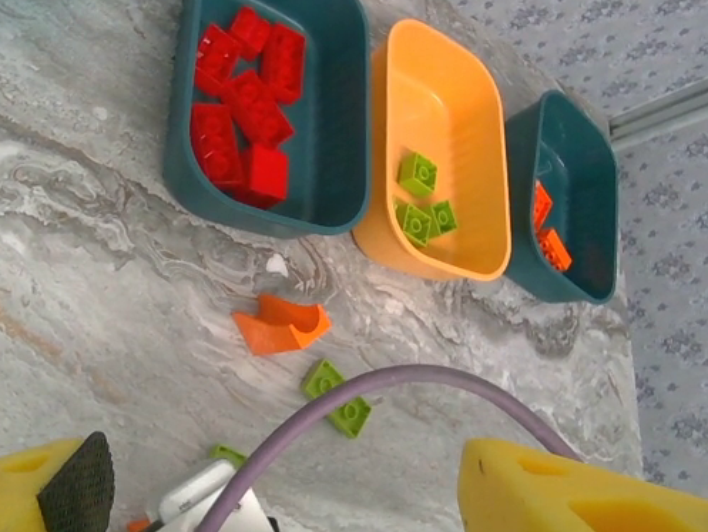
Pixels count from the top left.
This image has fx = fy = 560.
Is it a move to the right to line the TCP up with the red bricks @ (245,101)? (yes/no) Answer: No
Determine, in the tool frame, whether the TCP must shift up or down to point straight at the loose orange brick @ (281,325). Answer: Down
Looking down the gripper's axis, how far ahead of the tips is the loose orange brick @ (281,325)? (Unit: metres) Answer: 0.268 metres
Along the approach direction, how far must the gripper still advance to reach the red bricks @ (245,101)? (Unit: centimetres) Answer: 39.4 centimetres
